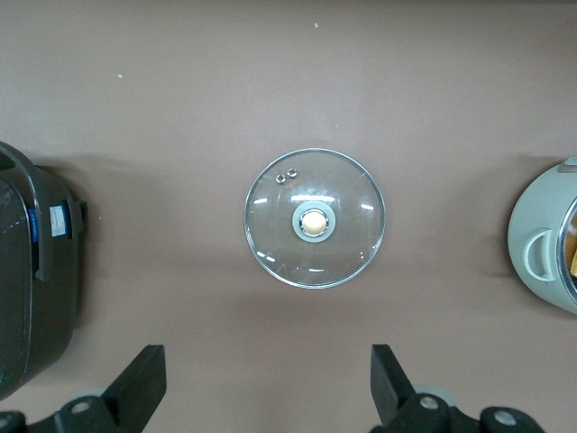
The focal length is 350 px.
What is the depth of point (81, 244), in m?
0.619
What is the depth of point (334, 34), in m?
0.568
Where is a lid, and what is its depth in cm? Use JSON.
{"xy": [315, 207], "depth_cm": 58.5}
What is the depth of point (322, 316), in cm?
61.4
